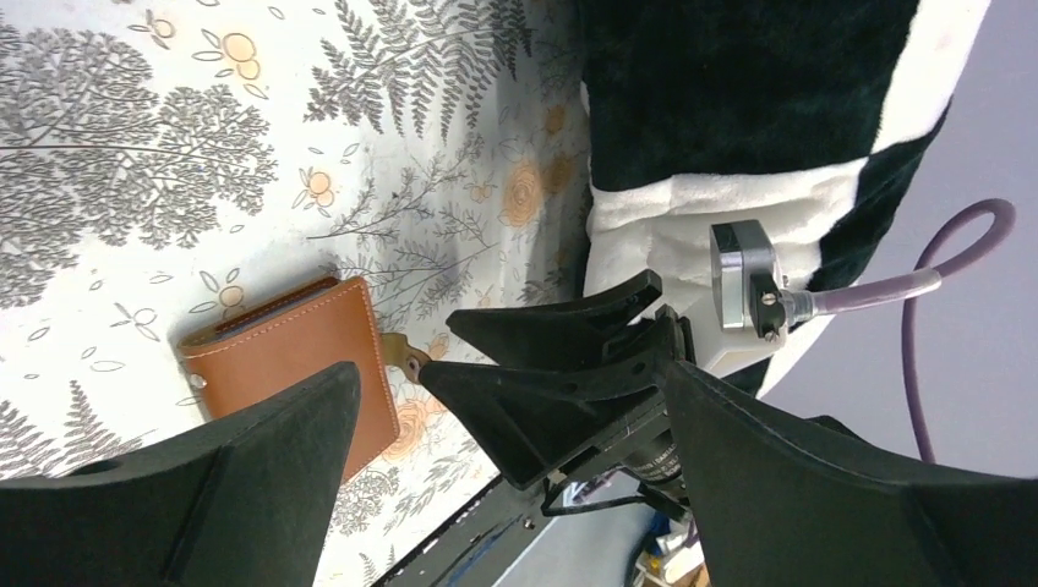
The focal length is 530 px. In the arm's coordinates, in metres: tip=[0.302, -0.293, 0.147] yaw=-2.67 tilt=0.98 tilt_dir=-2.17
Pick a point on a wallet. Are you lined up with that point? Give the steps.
Wallet: at (253, 354)
Going straight down, the gripper lands at: (262, 256)
Offset right in the picture ≈ -0.019 m
Offset up in the picture ≈ -0.033 m
Picture right, in the arm's axes = (cos(yaw), sin(yaw)) = (cos(-2.67), sin(-2.67)) = (-0.891, -0.454)
Picture up, in the arm's axes = (-sin(yaw), cos(yaw)) = (0.454, -0.891)
Move = offset right × picture right + offset up × picture up = -0.019 × (-0.891, -0.454) + (-0.033) × (0.454, -0.891) = (0.002, 0.038) m
Goal = tip + move = (0.302, -0.293) + (0.002, 0.038) = (0.304, -0.255) m
Distance to move = √(0.002² + 0.038²) = 0.038 m
Lined up (within 0.02 m)? 0.038 ≥ 0.02, so no
